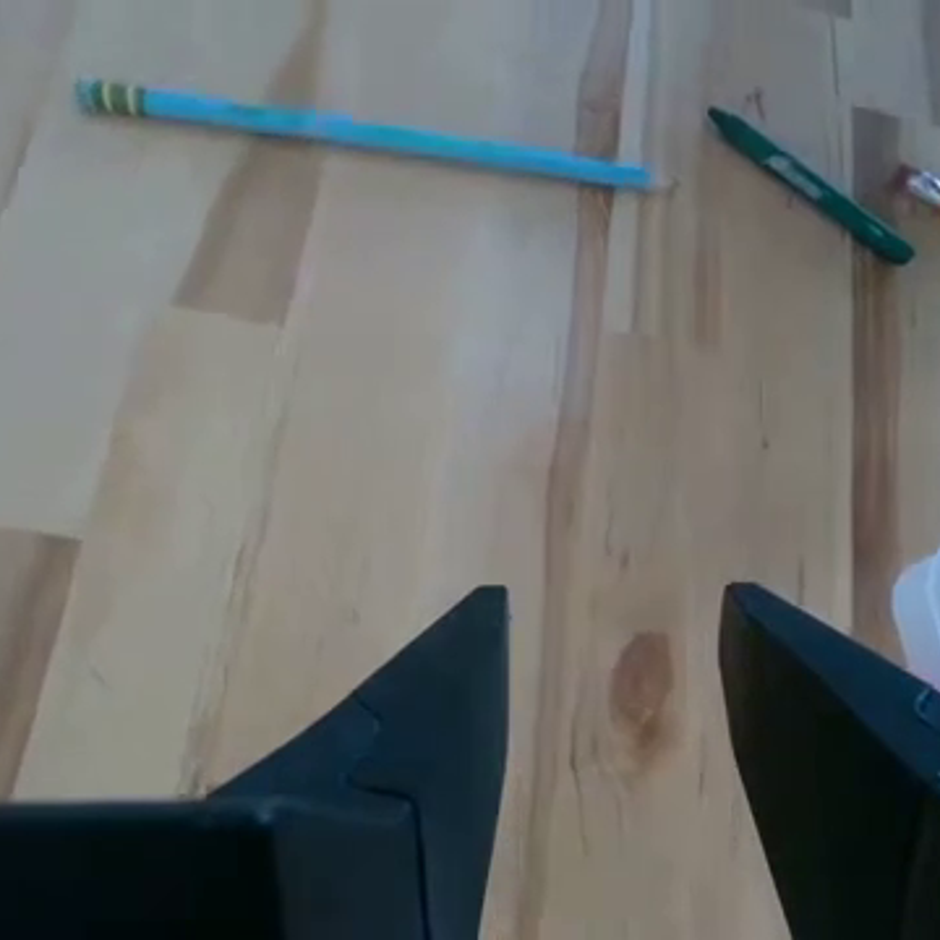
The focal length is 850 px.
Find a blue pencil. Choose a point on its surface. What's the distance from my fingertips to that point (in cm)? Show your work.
Where the fingertips would meet: pixel (619, 618), depth ≈ 10.9 cm
Blue pencil: pixel (121, 100), depth ≈ 25.0 cm
Forward = object depth − fingertip depth = 25.0 − 10.9 = 14.1 cm
Right of the fingertips ≈ -13.4 cm
Down from the fingertips ≈ -12.9 cm
Distance = √(forward² + right² + down²) = √(14.1² + (-13.4)² + (-12.9)²) = 23.3 cm
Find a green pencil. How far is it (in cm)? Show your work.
Location: (742, 134)
Opposite edges: (708, 111), (909, 260)
Size in the image = √((909 − 708)² + (260 − 111)²) = 250 px
Real size ≈ 8.8 cm
Depth = focal length × real size ÷ size in the image = 850 × 8.8 ÷ 250 = 29.9 cm
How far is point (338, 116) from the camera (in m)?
0.264
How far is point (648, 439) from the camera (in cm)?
26.0
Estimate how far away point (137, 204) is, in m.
0.246
